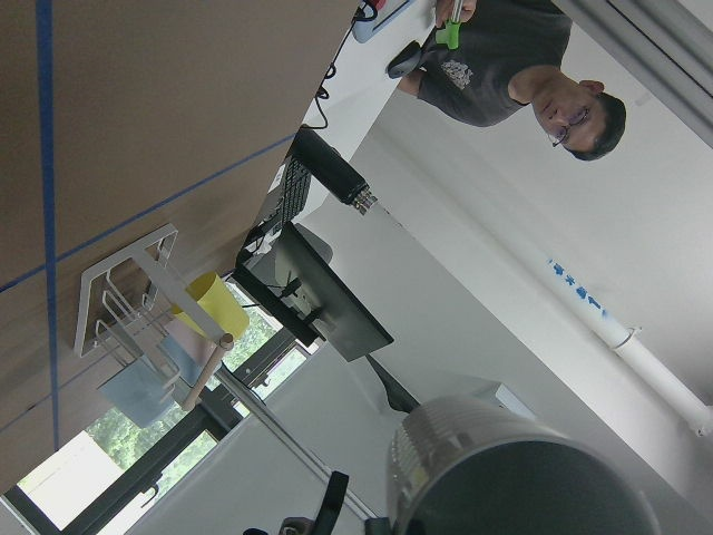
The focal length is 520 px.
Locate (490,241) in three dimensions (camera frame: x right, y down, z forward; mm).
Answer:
(684, -144, 2635)

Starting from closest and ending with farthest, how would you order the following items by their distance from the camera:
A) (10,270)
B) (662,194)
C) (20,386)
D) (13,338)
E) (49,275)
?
(10,270) → (49,275) → (13,338) → (20,386) → (662,194)

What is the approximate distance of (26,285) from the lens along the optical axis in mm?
518

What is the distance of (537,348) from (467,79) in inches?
54.06

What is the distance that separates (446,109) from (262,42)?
1239mm

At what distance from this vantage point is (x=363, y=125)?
4.790 feet

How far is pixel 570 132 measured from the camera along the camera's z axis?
1.400m

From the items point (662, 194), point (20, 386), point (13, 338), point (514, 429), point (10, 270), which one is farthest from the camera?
point (662, 194)

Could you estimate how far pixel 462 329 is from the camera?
2568 millimetres

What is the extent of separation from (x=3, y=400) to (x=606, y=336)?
2.463 m

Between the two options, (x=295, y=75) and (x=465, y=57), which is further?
(x=465, y=57)

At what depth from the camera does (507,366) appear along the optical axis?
99.62 inches

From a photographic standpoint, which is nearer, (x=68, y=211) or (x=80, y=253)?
(x=68, y=211)

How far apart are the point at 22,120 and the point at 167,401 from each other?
0.464 m

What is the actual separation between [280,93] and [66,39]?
1.069ft

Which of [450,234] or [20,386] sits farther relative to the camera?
[450,234]

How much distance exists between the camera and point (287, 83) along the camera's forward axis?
63.1cm

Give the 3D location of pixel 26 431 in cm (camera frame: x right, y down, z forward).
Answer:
(-55.0, 27.0, 85.7)

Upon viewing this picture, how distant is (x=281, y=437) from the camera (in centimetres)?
133.0

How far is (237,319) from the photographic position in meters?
0.688

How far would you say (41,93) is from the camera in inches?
13.73

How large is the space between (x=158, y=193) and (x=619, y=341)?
7.988ft

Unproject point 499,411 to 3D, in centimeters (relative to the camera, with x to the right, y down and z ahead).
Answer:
(6.0, 6.0, 21.7)
